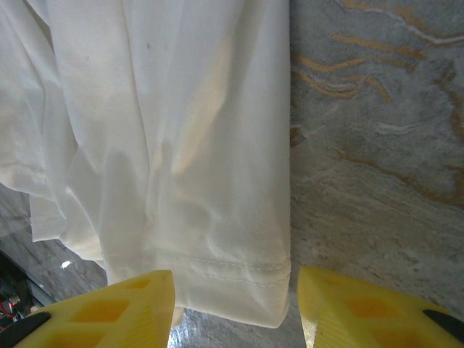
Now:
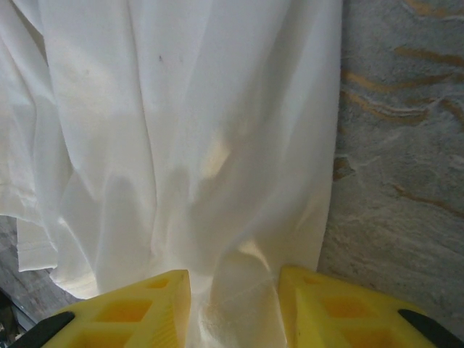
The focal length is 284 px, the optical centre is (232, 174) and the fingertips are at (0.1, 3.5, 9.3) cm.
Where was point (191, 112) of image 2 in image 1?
[174, 92]
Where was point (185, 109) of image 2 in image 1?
[170, 89]
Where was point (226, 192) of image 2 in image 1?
[205, 160]
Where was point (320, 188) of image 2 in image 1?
[282, 163]
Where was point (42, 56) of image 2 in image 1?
[49, 44]
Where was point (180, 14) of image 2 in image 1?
[163, 7]
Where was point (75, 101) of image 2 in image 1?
[78, 84]
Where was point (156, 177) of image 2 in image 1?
[149, 149]
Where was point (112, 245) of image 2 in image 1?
[112, 211]
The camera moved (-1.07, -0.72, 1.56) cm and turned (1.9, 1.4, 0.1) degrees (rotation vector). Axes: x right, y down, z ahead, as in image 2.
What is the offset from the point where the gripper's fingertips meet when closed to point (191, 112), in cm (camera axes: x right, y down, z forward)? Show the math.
Match in image 1: (174, 92)
Lens distortion: small
Without the rotation = (174, 92) rotated by (-1.9, -1.4, -0.1) degrees = (167, 102)
Parallax in x = 167 - 191 = -24 px
Pixels from centre = 167 - 232 = -65 px
Depth = (focal length * move right - pixels from centre * move ahead) / parallax = (284 * (-1.07) - (-65) * 1.56) / (-24) = (-303.88 - (-101.4)) / (-24) = -202.48 / (-24) = 8.4 cm
Right of the camera = (x - centre x) * depth / focal length = (191 - 232) * 8.4 / 284 = -1.2 cm
Down from the camera = (y - centre y) * depth / focal length = (112 - 174) * 8.4 / 284 = -1.8 cm
From the fingertips = (right, down, depth) - fingertips = (-1.2, -1.8, 8.4) - (0.1, 3.5, 9.3) = (-1.3, -5.3, -0.9) cm
Between the fingers? no
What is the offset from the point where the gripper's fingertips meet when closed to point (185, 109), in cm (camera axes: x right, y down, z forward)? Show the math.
Match in image 1: (170, 89)
Lens distortion: small
Without the rotation = (170, 89) rotated by (-1.9, -1.4, -0.1) degrees = (163, 99)
Parallax in x = 163 - 185 = -22 px
Pixels from centre = 163 - 232 = -69 px
Depth = (focal length * move right - pixels from centre * move ahead) / parallax = (284 * (-1.07) - (-69) * 1.56) / (-22) = (-303.88 - (-107.64)) / (-22) = -196.24 / (-22) = 8.9 cm
Right of the camera = (x - centre x) * depth / focal length = (185 - 232) * 8.9 / 284 = -1.5 cm
Down from the camera = (y - centre y) * depth / focal length = (109 - 174) * 8.9 / 284 = -2.0 cm
From the fingertips = (right, down, depth) - fingertips = (-1.5, -2.0, 8.9) - (0.1, 3.5, 9.3) = (-1.6, -5.5, -0.4) cm
Between the fingers? no
